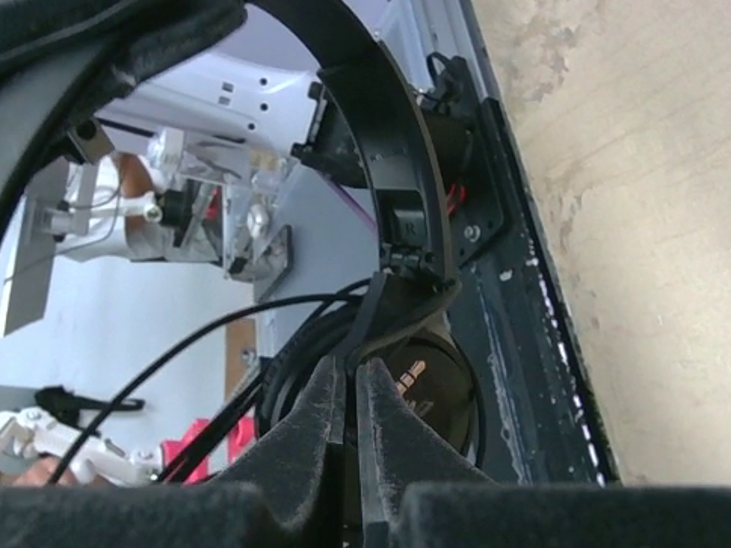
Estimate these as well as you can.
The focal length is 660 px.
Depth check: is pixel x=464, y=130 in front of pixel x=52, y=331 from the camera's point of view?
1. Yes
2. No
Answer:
1
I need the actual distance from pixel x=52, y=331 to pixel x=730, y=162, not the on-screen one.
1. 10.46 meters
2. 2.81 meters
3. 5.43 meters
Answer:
2
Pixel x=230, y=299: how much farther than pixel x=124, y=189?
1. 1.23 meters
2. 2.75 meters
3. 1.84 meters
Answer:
3
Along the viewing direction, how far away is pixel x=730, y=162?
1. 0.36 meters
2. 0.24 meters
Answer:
1
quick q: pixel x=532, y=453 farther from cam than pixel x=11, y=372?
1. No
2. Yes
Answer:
1
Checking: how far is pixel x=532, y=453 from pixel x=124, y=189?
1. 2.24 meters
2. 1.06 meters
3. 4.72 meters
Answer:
2
